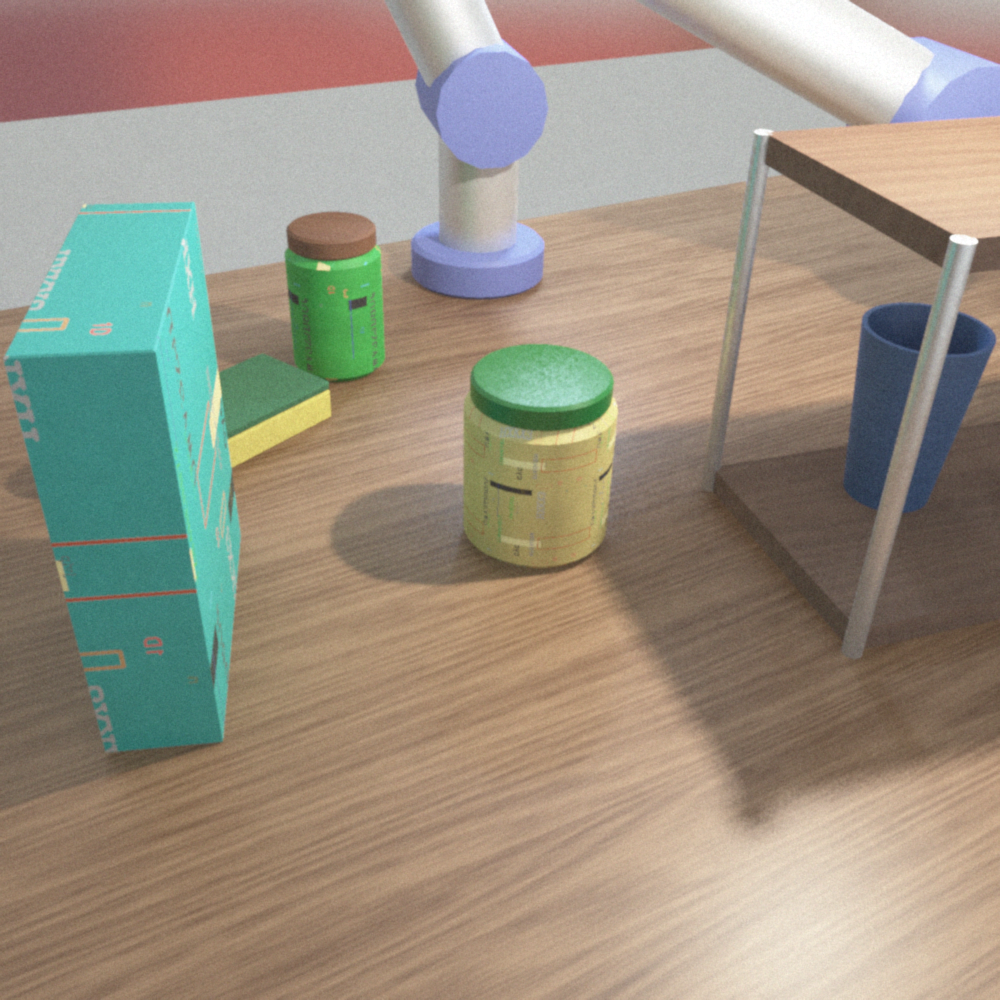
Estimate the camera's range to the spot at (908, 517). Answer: approx. 25.6 inches
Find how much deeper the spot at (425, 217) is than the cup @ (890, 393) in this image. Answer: approx. 121.2 inches
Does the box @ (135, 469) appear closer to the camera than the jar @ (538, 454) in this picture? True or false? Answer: true
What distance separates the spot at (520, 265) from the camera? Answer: approx. 36.9 inches
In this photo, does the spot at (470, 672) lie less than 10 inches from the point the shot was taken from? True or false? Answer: false
